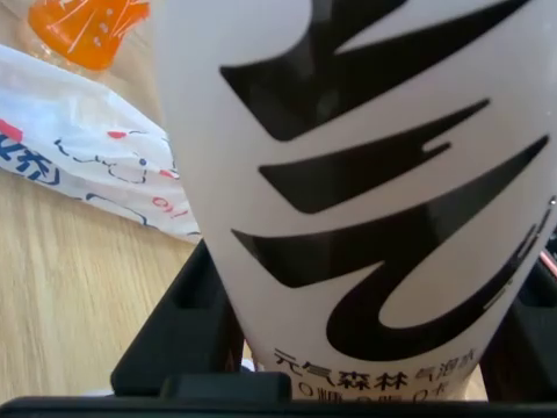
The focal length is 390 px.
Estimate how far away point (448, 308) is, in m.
0.066
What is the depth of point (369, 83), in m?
0.046
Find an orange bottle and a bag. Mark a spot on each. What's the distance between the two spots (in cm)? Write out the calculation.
Orange bottle: pixel (76, 29), depth ≈ 31.3 cm
Bag: pixel (46, 125), depth ≈ 22.0 cm
Offset in the image plane ≈ 10.9 cm
Depth offset = 31.3 − 22.0 = 9.3 cm
Total distance = √(offset in the image plane² + depth offset²) = √(10.9² + 9.3²) = 14.3 cm
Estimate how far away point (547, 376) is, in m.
0.066
